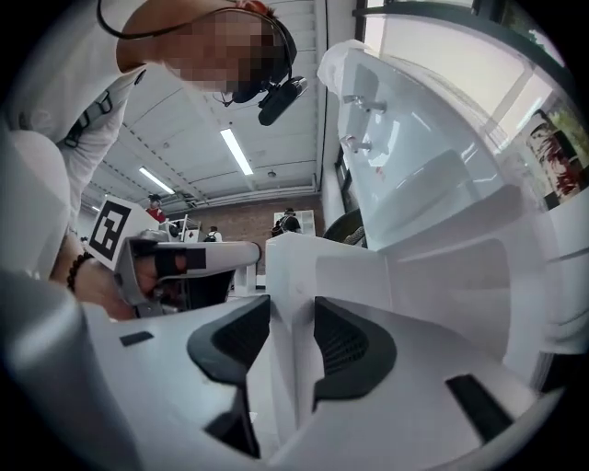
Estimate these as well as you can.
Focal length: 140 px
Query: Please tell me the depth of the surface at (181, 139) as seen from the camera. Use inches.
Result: I'd say 79.7 inches.
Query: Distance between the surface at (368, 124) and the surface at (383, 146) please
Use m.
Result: About 0.090 metres, straight-line.
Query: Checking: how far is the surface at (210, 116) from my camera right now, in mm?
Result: Looks like 1662 millimetres.
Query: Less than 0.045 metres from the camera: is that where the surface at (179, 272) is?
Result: No
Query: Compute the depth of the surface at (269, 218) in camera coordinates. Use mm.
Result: Depth: 3740 millimetres.
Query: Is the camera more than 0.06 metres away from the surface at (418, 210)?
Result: Yes
